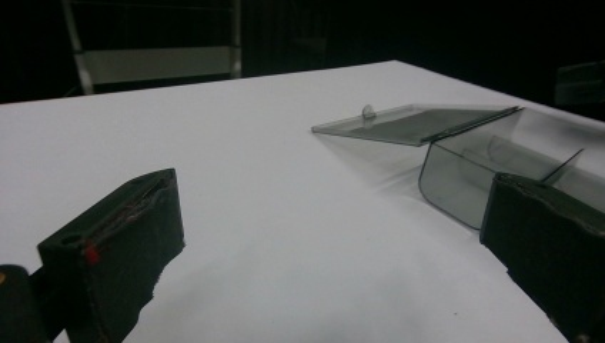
(1) Is it more than 90 centimetres from the camera to the spot at pixel x=371, y=112?
Solution: no
(2) Report the depth value at the spot at pixel x=233, y=199. Report lengths in centimetres. Answer in a sentence.
Solution: Measured from the camera, the spot at pixel x=233, y=199 is 21.4 centimetres away.
(3) Hey, which is nearer the camera, the spot at pixel x=414, y=215 or the spot at pixel x=307, y=170? Answer in a sentence.
Solution: Depth-wise, of the spot at pixel x=414, y=215 and the spot at pixel x=307, y=170, the nearer is the spot at pixel x=414, y=215.
(4) What's the depth to the spot at pixel x=477, y=140 in centimetres? Answer in a sentence.
Solution: The spot at pixel x=477, y=140 lies at roughly 27.3 centimetres from the camera.
